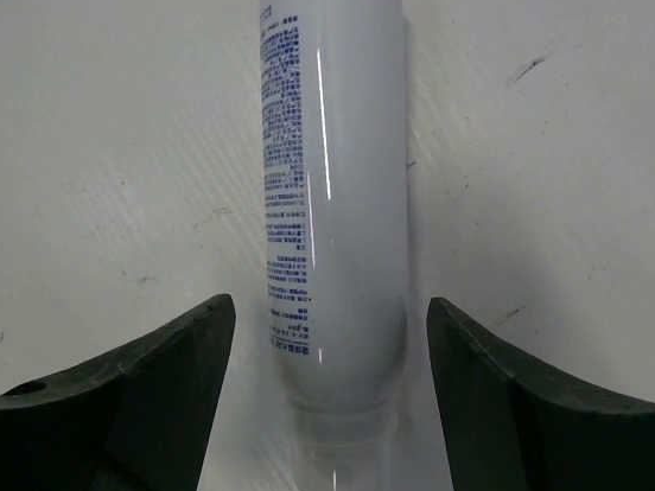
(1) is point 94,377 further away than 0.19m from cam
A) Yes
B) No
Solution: B
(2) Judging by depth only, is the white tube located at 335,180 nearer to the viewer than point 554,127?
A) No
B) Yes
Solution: B
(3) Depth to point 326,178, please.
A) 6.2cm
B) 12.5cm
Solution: B
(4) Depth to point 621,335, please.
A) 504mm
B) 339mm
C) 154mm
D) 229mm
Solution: C
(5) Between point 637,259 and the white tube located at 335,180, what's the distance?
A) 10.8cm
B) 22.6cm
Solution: A
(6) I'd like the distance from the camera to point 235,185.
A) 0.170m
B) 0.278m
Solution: A
